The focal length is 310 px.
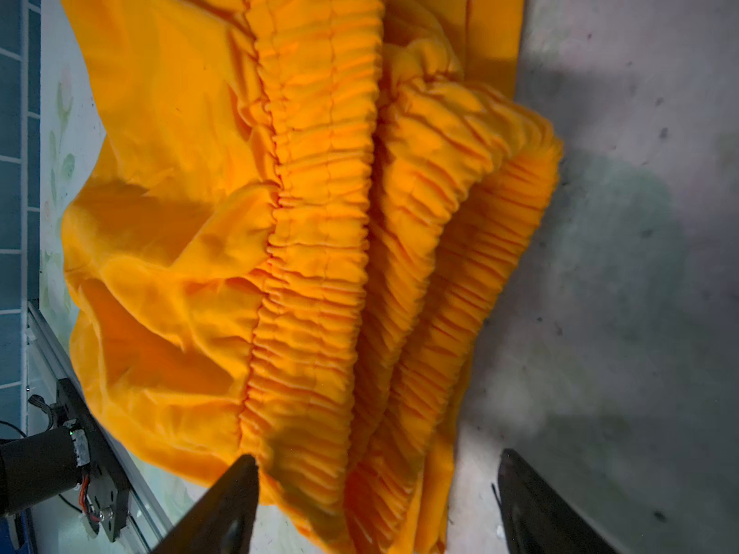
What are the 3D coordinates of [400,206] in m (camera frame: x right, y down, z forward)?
(0.008, -0.017, 0.081)

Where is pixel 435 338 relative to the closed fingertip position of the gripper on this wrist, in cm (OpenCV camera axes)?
(2.0, -3.6, 0.2)

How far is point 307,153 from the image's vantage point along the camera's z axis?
8.7 cm

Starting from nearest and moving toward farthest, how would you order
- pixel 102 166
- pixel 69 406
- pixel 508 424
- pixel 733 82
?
pixel 733 82 < pixel 508 424 < pixel 102 166 < pixel 69 406

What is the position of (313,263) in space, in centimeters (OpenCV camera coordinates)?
(-1.5, -0.3, 8.6)

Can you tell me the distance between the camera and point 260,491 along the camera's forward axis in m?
0.093

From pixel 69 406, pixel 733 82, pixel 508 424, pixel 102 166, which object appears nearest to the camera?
pixel 733 82

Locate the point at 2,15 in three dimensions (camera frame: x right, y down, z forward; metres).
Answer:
(-0.460, -0.307, 0.408)

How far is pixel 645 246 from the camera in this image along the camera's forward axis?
8.3 centimetres

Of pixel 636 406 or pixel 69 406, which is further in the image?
pixel 69 406

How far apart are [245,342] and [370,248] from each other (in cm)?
5.0

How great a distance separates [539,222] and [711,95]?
4.5 cm

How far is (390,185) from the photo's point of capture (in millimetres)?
83

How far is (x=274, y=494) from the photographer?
0.084m

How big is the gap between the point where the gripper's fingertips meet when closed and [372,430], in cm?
1.0

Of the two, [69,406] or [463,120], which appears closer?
[463,120]

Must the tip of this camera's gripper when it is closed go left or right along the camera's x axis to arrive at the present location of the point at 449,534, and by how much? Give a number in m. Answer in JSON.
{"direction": "right", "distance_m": 0.031}

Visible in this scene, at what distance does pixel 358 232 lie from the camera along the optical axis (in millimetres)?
82

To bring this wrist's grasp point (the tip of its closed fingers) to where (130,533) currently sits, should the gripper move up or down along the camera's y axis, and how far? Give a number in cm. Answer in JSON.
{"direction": "down", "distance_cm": 18.0}

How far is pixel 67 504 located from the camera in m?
0.419

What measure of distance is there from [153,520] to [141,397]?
247 millimetres

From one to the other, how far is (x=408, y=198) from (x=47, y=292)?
57.7 centimetres

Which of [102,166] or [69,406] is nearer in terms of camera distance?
[102,166]

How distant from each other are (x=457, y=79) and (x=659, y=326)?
0.267 feet

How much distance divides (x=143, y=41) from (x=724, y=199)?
0.220 meters

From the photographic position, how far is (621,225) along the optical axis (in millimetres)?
86

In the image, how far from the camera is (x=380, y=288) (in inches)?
3.45
